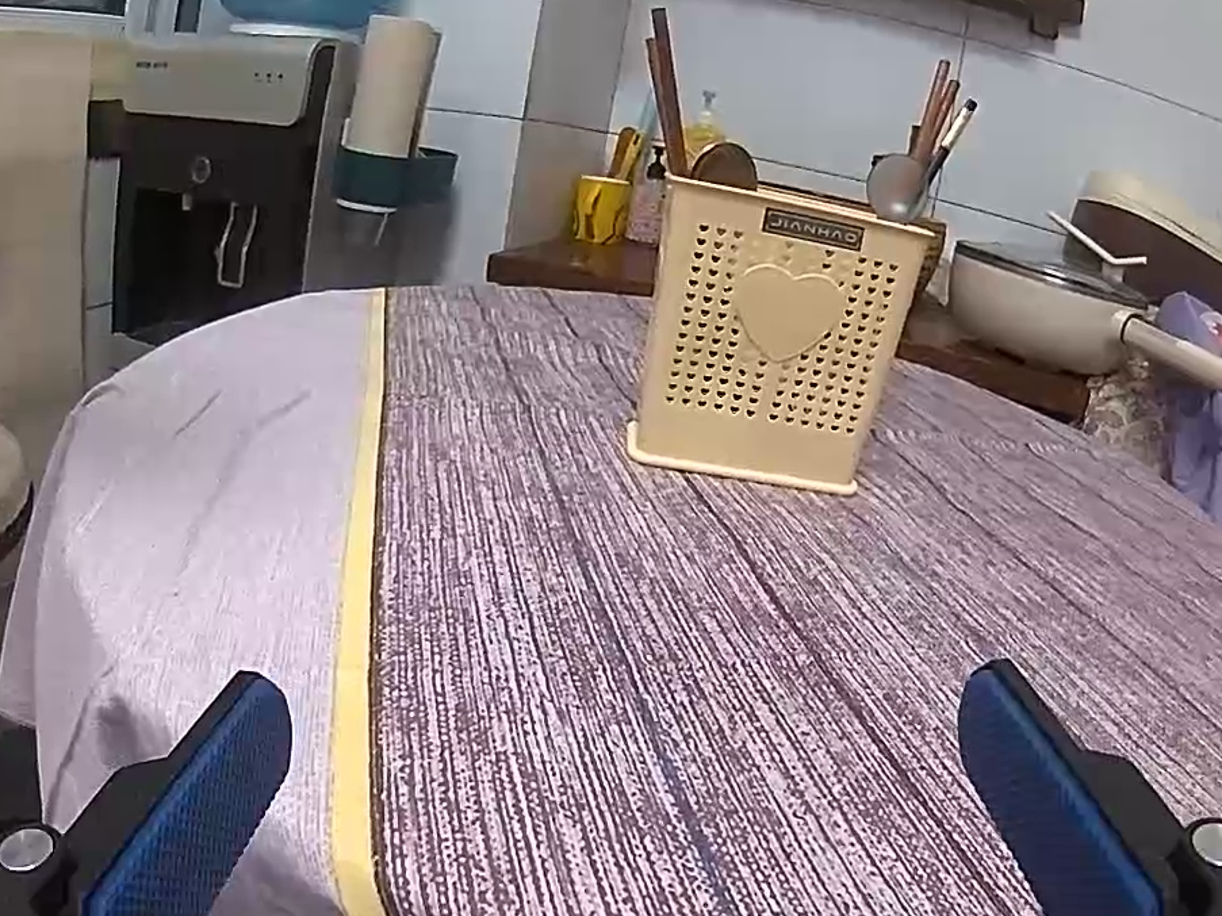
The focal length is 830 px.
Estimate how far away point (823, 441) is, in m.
0.45
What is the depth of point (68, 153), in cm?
83.8
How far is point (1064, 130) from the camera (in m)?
1.22
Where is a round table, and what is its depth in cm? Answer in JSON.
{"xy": [758, 679], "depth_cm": 27.8}
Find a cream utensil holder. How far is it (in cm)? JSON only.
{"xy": [780, 332], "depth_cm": 42.2}
